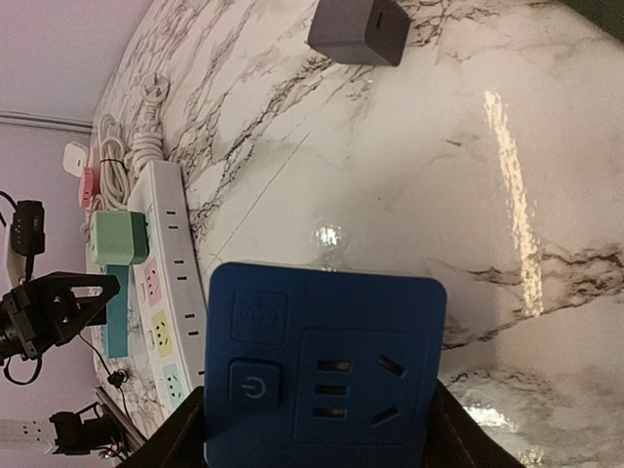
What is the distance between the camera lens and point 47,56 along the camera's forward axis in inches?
19.98

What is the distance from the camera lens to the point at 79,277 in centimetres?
26.7

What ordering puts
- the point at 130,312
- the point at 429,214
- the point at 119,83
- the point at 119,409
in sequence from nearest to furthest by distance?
the point at 429,214
the point at 130,312
the point at 119,409
the point at 119,83

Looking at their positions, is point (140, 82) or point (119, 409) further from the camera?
point (119, 409)

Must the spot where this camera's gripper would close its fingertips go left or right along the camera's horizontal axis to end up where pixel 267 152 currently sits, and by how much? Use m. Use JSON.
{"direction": "left", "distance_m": 0.023}

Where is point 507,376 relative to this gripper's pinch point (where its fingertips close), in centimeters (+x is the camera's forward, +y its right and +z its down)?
(0.3, 7.1, 0.0)

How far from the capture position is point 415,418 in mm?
72

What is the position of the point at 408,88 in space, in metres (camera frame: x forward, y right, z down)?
(0.130, 0.044, -0.061)

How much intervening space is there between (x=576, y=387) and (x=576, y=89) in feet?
0.330

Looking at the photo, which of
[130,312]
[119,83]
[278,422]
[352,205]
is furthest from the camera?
[119,83]

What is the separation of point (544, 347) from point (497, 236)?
0.043m

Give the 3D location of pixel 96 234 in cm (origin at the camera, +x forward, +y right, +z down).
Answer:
(22.7, -16.1, 0.3)

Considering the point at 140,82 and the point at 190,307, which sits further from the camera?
the point at 140,82

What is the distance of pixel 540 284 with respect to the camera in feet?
0.302

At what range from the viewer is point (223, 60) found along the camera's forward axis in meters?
0.242

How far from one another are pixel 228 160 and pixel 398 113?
13.1 centimetres

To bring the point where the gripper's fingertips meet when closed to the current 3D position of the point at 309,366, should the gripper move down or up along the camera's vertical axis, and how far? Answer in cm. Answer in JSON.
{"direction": "up", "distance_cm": 2.1}

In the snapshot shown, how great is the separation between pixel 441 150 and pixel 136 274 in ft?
0.883

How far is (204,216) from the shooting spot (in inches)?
9.76

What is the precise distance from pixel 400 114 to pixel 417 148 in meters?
0.018

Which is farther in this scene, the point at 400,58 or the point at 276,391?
the point at 400,58

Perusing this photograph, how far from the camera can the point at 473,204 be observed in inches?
4.36

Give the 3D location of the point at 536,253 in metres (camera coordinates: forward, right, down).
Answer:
(0.094, 0.077, 0.007)

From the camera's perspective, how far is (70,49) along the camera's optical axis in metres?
0.517

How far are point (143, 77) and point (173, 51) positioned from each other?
11.3cm

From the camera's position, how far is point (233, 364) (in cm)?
7.3

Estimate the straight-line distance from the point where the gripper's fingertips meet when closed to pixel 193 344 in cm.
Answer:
15.3
